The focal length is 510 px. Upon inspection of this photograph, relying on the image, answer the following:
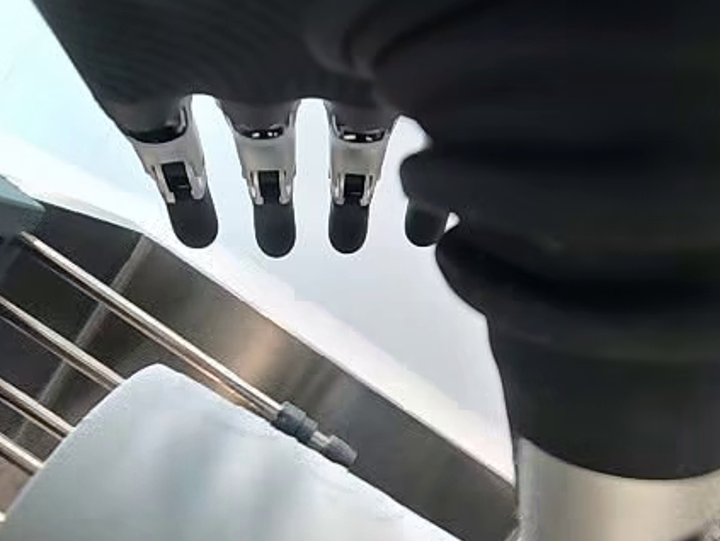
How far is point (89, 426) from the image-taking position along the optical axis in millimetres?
103

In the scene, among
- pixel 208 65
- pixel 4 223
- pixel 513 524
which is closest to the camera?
pixel 208 65

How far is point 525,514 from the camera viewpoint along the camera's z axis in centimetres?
8.4

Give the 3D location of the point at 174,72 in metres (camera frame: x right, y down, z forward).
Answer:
(-0.030, -0.032, 0.086)

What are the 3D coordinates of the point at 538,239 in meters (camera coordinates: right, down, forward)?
(0.021, -0.004, 0.060)

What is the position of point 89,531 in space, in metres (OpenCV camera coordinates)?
(-0.049, 0.047, 0.091)

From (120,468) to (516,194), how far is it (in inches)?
3.51

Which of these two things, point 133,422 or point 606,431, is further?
point 133,422

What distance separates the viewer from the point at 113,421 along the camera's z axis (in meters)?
0.105

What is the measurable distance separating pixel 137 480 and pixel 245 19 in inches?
3.31

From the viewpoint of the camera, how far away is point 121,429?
0.342 feet

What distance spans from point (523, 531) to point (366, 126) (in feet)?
0.347

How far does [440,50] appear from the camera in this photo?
5.9cm

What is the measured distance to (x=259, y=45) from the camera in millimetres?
75

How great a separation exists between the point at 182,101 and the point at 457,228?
0.068 metres

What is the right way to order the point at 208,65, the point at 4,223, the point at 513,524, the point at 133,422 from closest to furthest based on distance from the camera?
the point at 208,65 → the point at 133,422 → the point at 4,223 → the point at 513,524

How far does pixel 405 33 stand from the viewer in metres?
0.061

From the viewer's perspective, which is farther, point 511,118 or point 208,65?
point 208,65

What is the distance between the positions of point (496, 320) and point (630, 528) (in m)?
0.034

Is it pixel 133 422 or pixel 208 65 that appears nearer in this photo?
pixel 208 65

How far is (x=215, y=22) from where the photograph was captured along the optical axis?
0.073 metres

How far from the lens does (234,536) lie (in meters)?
0.097
